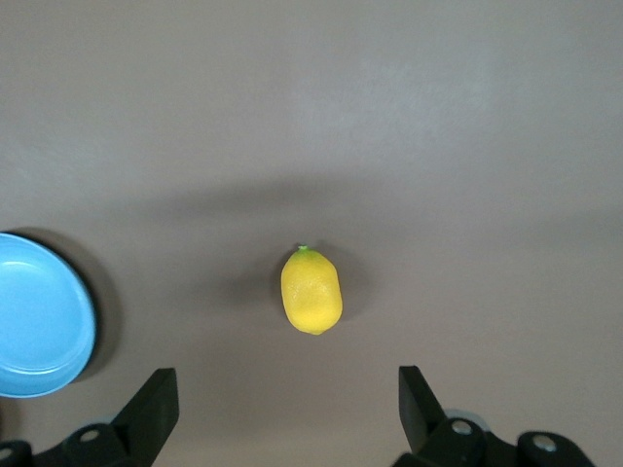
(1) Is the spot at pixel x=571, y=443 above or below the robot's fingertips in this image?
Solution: below
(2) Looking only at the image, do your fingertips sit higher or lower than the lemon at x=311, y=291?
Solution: lower
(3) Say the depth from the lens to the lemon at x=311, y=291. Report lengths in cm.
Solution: 37 centimetres
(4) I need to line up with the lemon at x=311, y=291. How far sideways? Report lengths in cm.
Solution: right 1 centimetre
